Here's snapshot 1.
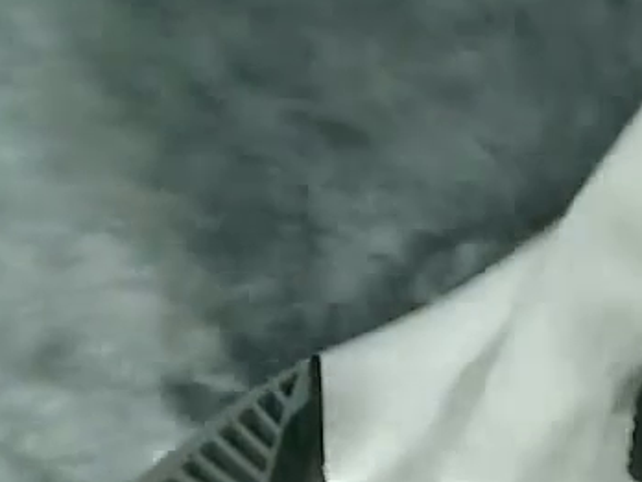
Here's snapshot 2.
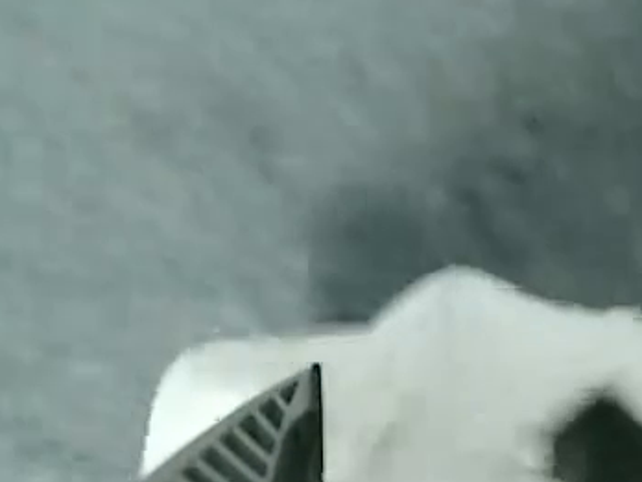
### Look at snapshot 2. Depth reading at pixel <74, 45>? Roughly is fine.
roughly 205 millimeters

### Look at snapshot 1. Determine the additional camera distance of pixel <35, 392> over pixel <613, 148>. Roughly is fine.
roughly 22 millimeters

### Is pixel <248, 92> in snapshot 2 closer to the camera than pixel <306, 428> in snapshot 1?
no

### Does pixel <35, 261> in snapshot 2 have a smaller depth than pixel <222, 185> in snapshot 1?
no

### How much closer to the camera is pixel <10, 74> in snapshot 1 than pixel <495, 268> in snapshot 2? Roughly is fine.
75 millimeters

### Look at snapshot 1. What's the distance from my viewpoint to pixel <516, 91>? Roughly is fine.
roughly 110 millimeters

